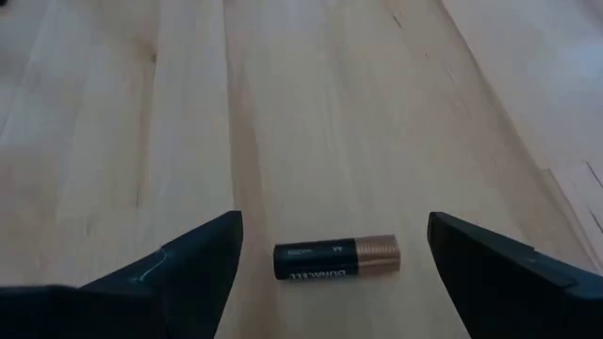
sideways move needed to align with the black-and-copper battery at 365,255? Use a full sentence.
I need to move sideways to line up with the black-and-copper battery at 365,255, and the move is 13 millimeters to the right.

